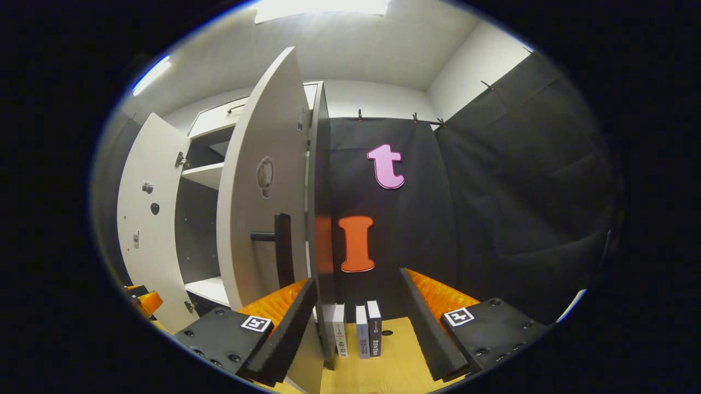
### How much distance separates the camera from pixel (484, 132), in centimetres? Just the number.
63.8

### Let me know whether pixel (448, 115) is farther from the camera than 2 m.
No

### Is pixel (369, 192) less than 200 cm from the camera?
Yes

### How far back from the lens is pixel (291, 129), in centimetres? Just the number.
26.9

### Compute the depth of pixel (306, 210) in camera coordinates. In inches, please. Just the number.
13.7

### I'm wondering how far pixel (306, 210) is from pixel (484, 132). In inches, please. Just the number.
36.7

